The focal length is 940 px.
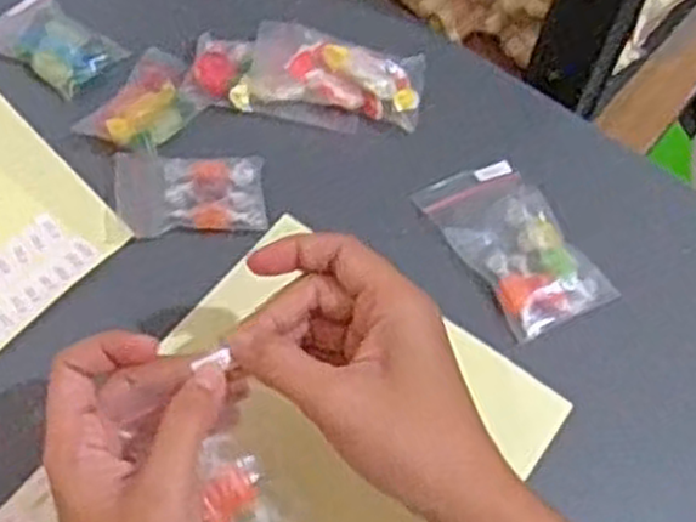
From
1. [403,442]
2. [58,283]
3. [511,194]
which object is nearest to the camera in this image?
[403,442]

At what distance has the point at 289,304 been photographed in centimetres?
35.9

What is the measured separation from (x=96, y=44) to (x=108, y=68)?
0.072 ft

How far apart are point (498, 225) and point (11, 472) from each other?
25.7cm

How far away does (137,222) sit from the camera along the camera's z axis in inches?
17.94

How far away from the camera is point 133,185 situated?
464mm

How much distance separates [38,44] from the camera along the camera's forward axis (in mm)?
506

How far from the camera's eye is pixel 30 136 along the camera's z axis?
1.584ft

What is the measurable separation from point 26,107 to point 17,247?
0.091 m

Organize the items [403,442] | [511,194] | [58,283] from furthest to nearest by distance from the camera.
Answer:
[511,194]
[58,283]
[403,442]

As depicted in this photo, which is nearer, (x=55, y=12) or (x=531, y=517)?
(x=531, y=517)

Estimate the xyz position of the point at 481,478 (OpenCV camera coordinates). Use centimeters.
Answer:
(4.5, 7.4, 32.5)

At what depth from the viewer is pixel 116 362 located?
0.349m

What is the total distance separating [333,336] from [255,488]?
0.066 metres

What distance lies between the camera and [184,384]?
13.37 inches

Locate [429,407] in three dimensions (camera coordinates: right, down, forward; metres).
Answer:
(0.028, 0.051, 0.328)

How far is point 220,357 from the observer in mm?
353

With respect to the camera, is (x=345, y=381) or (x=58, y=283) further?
(x=58, y=283)

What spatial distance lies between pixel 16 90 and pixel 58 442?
24.0cm

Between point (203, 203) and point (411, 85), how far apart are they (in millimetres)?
136

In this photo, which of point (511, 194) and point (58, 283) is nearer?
point (58, 283)

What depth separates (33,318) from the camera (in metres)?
0.426

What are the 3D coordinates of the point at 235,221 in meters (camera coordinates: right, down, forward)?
(-0.055, -0.019, 0.458)
